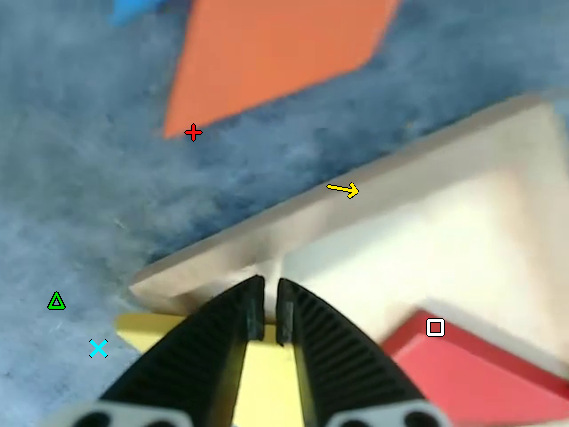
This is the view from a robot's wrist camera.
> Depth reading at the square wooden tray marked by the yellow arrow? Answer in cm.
about 9.3 centimeters
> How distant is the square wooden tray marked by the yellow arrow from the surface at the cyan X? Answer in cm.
about 12.6 centimeters
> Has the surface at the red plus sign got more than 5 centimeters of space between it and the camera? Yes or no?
yes
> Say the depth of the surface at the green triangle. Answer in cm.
about 14.5 centimeters
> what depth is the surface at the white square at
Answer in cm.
about 11.9 centimeters
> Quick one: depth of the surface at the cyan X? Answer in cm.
about 15.8 centimeters
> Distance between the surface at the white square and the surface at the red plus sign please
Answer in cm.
about 8.8 centimeters
